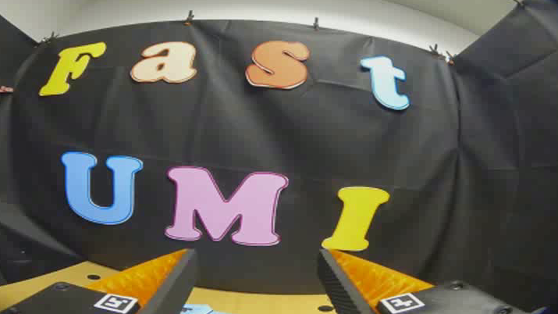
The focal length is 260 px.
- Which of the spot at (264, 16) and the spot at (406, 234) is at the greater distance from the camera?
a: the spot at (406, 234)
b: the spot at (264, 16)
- b
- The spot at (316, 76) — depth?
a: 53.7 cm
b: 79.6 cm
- b
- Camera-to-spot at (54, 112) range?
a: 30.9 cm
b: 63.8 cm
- b
